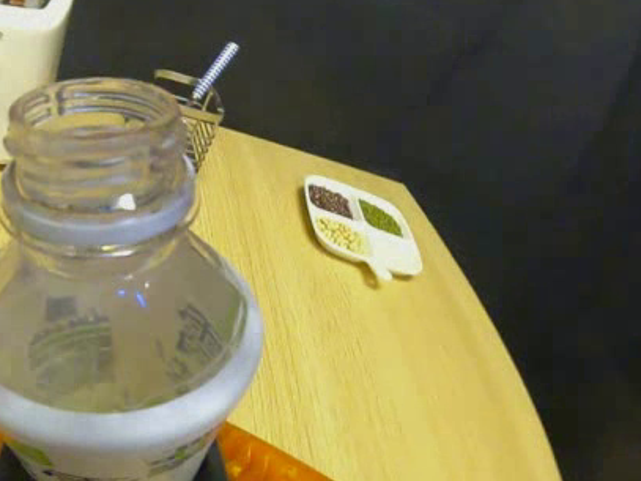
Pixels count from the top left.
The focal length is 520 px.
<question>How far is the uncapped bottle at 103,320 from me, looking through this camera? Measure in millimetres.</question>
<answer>Around 78 millimetres.</answer>
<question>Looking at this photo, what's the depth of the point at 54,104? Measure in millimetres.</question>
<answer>I'd say 73 millimetres.</answer>
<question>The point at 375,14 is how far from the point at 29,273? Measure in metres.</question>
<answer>Around 0.669 metres, point to point.</answer>
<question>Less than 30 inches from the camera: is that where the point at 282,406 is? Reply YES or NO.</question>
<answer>YES.</answer>
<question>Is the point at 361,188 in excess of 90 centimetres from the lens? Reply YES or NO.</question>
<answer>NO.</answer>
